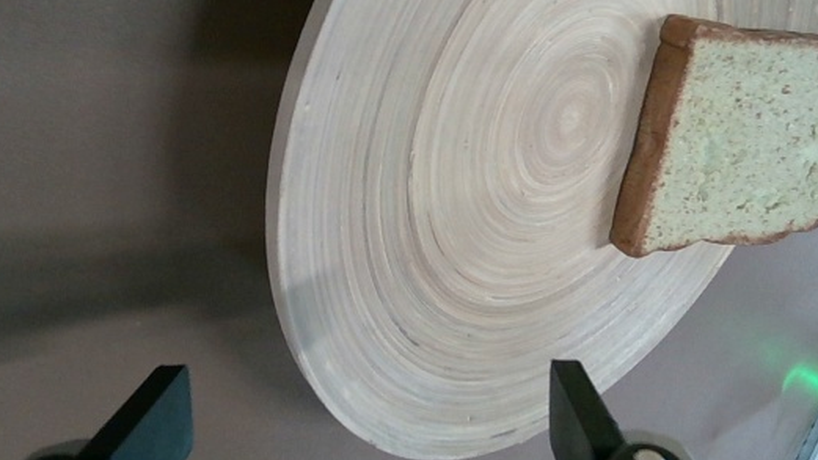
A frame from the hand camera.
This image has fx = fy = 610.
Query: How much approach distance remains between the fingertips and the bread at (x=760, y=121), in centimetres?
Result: 13.0 cm along the approach axis.
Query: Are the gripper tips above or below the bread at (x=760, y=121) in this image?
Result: The gripper tips appear below the bread at (x=760, y=121) in the image.
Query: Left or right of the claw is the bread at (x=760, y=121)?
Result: Right, as far as I can tell.
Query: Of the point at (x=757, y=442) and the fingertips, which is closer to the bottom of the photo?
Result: The point at (x=757, y=442) is nearer the bottom of the photo than the fingertips.
